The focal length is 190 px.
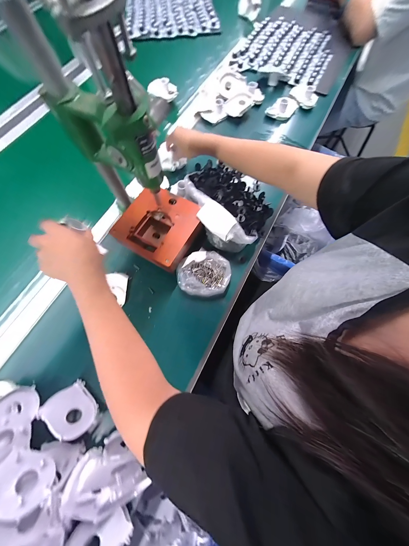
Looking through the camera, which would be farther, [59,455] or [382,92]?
[382,92]

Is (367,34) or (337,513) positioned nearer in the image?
(337,513)

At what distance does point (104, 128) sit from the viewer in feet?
0.711

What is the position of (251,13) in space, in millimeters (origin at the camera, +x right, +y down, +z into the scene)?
(185, -1013, 734)

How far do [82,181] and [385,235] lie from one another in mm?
784

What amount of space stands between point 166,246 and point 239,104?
1.752 ft

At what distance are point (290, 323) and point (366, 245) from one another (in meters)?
0.147

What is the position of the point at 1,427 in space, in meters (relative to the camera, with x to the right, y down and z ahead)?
(-0.311, 0.236, 0.288)

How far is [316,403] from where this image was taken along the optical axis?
169 millimetres

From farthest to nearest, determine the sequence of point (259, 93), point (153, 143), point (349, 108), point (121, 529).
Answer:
point (349, 108), point (259, 93), point (121, 529), point (153, 143)

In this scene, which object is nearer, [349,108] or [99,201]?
[99,201]

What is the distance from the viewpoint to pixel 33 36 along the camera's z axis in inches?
7.41

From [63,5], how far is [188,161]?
0.404 meters

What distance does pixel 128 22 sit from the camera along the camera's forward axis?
71.2 centimetres

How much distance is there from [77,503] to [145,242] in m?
0.410

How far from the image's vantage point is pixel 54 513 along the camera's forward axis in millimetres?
264

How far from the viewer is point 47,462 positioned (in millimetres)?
281

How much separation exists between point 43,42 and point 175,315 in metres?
0.418

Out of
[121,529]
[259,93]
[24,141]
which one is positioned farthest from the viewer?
[259,93]

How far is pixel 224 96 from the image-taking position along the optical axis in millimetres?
598

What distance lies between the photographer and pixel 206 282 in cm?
41.4

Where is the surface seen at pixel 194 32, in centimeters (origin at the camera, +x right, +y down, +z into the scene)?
(-3.9, -91.9, 71.7)

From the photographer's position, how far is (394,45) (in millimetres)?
644
